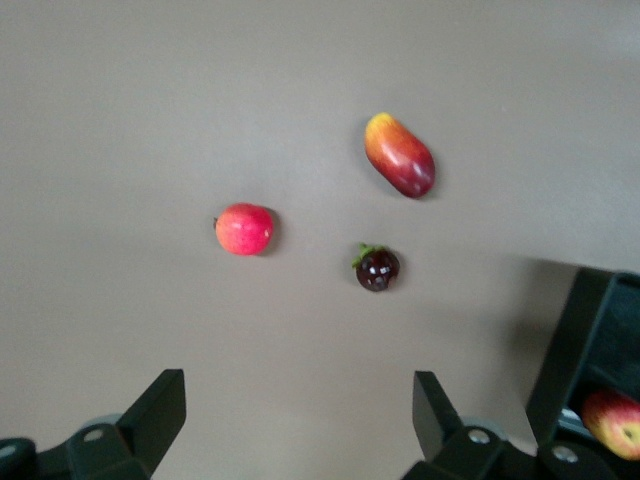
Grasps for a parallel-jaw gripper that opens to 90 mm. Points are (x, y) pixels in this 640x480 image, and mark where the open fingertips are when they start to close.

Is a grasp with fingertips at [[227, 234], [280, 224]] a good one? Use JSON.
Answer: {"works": false, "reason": "finger_hits_object"}

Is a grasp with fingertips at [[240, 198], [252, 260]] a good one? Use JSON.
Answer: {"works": true}

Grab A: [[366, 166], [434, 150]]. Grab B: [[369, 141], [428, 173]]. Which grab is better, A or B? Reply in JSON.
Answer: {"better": "A", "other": "too_narrow"}

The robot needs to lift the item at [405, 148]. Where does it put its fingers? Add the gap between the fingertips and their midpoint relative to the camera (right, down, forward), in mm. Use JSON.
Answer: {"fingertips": [[375, 180], [422, 133]], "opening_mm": 86, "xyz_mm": [101, -115, 514]}

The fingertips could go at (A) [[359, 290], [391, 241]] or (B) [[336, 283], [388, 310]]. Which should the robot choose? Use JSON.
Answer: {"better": "A", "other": "misses"}

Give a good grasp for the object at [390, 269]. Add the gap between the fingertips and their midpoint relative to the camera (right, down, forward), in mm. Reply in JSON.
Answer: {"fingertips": [[349, 254], [403, 279]], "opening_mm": 82, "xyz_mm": [74, 31, 540]}

